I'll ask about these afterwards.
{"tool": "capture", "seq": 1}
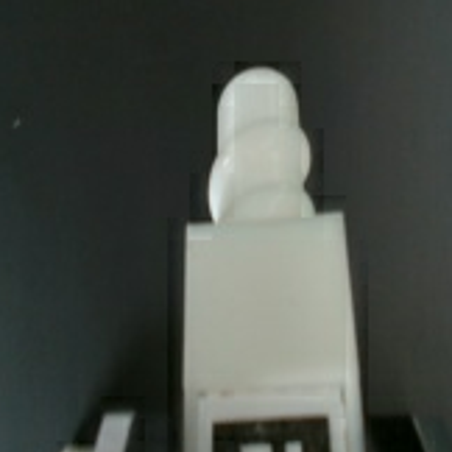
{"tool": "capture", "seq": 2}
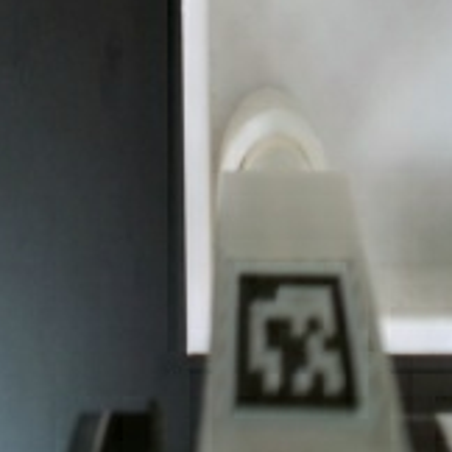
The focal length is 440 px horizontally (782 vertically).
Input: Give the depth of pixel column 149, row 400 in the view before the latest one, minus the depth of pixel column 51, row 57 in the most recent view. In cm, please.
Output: 4.5 cm
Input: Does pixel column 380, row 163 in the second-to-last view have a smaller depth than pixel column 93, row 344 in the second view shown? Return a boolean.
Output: false
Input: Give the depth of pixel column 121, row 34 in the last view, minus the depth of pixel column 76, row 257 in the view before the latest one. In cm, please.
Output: -4.7 cm
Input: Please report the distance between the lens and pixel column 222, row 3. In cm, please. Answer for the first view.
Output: 19.7 cm
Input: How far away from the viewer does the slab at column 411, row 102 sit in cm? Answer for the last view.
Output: 14.8 cm
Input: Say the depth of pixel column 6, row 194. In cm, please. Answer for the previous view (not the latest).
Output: 19.4 cm
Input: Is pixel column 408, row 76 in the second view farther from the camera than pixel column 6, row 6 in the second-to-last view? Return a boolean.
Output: false
